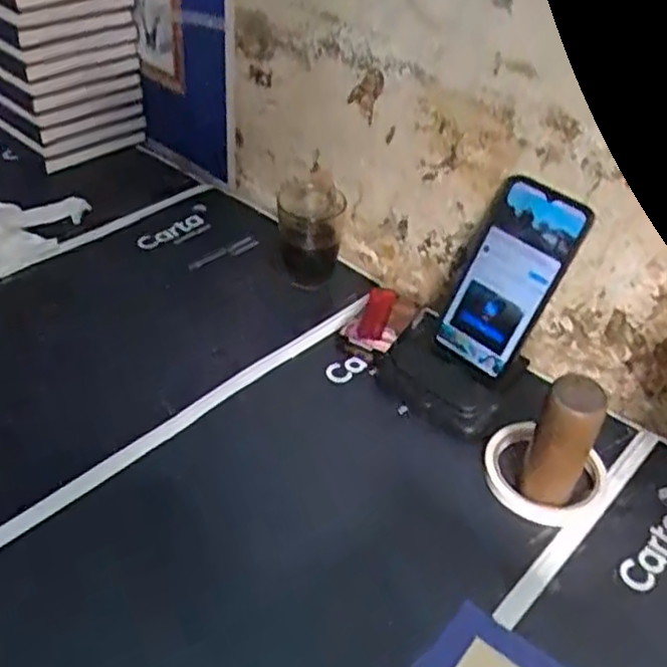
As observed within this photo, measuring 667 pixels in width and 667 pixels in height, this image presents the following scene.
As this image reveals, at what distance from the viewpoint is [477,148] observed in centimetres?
64.5

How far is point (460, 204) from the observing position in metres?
0.679

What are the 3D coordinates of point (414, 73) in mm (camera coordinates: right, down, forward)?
(77, -246, 664)

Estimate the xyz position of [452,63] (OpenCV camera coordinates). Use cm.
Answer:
(10.8, -24.4, 63.3)

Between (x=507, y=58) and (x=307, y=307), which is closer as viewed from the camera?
(x=507, y=58)

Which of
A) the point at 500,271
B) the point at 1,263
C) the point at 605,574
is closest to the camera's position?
the point at 605,574

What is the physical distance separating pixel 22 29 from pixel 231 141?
0.933 ft

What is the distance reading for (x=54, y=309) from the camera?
75.0 centimetres

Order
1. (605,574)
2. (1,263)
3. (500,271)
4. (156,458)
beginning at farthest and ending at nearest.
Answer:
(1,263)
(500,271)
(156,458)
(605,574)

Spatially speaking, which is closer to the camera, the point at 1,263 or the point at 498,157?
the point at 498,157

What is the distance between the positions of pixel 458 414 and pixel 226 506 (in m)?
0.208

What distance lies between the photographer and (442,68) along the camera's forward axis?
643 millimetres

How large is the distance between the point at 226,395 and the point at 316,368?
0.289 feet

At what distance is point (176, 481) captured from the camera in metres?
0.549

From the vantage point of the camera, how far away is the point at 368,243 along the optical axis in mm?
801

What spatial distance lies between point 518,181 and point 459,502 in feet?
0.928

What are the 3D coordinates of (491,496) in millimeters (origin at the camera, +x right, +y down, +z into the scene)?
(123, 127, 546)

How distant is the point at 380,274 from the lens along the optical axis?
81.7cm

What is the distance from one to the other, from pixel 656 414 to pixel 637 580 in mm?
171

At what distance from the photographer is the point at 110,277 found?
781 millimetres

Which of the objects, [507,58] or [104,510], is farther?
[507,58]

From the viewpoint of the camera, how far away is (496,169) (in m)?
0.639

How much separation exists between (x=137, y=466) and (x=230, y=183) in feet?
1.701
